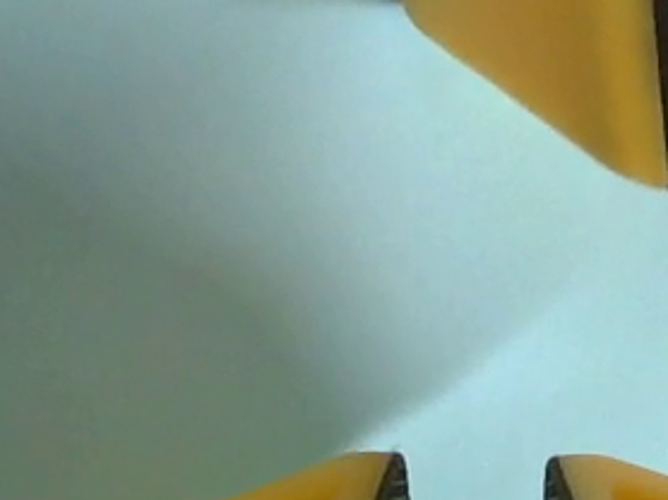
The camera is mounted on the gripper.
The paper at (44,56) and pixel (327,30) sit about 0.029 meters from each other.
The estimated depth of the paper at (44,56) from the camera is 0.087 meters.
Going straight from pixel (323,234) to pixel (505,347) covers 0.033 meters.
